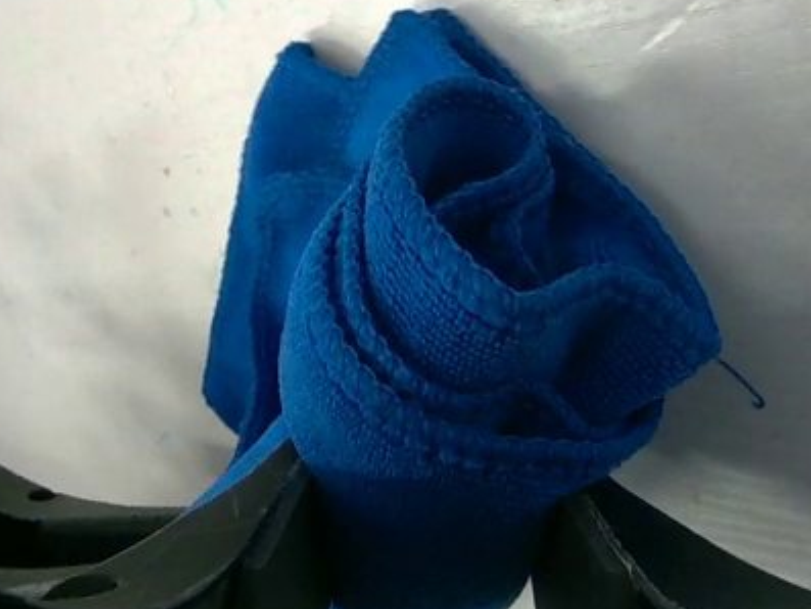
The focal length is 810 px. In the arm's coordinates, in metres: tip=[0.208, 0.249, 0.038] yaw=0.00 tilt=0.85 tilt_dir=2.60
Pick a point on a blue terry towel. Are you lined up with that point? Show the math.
Blue terry towel: pixel (458, 313)
Spot straight below the gripper: (540, 376)
Offset right in the image ~ 0.025 m (measured in the arm's xy plane; from this camera angle, the point appears left of the landing spot)
Offset up in the image ~ 0.041 m
Image right, in the arm's axes = (cos(yaw), sin(yaw)) = (cos(0.00), sin(0.00)) = (1.000, 0.000)
Image up, in the arm's axes = (-sin(yaw), cos(yaw)) = (0.000, 1.000)
Move = offset right * image right + offset up * image up = 0.025 * (1.000, 0.000) + 0.041 * (0.000, 1.000) = (0.025, 0.041) m
Goal = tip + move = (0.208, 0.249) + (0.025, 0.041) = (0.233, 0.290) m
Distance to move = sqrt(0.025**2 + 0.041**2) = 0.048 m
Lined up (within 0.02 m)? 0.048 >= 0.02, so no
